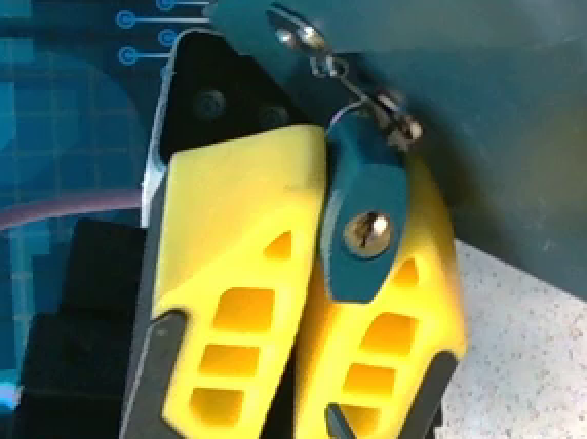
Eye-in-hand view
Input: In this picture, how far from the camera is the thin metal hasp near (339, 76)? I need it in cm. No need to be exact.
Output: about 14 centimetres
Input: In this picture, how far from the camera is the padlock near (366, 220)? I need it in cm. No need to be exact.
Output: about 13 centimetres
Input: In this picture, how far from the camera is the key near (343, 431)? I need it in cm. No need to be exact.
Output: about 16 centimetres
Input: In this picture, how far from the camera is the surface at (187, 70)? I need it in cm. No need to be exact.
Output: about 22 centimetres
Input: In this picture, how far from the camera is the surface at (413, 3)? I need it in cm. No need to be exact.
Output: about 9 centimetres
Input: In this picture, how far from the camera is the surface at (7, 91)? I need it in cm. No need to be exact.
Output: about 78 centimetres
